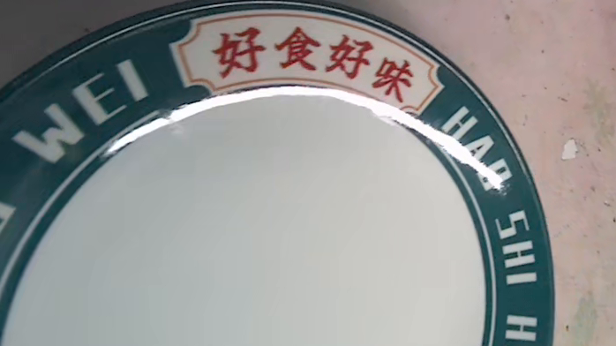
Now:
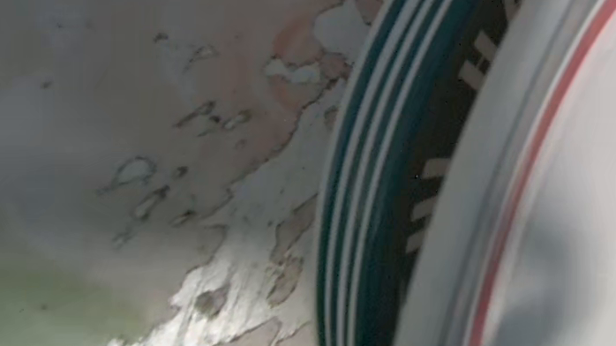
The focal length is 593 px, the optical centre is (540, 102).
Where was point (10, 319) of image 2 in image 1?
out of view
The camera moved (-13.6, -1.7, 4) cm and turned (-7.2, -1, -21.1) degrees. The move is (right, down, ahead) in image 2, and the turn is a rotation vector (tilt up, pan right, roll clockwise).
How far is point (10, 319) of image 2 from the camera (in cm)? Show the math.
In image 1: out of view, so can't triangulate
Depth ≈ 10.1 cm
